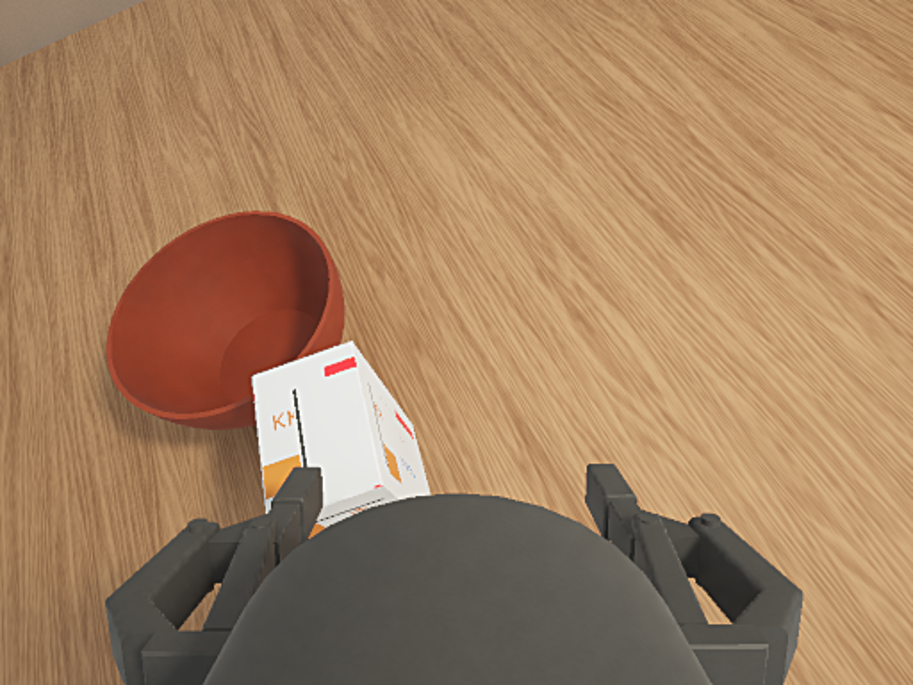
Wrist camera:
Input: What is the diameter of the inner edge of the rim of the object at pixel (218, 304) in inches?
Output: 4.9 in.
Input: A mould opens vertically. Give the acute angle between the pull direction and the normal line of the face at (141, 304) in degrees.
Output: 83 degrees.
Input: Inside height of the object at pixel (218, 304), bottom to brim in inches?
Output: 2.4 in.
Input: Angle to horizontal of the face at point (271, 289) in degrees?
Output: 54 degrees.
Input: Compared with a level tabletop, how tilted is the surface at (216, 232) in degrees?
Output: 84 degrees.
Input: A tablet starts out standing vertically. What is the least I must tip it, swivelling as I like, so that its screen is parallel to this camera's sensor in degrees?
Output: 59 degrees.
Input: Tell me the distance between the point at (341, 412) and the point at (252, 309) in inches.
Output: 7.2 in.
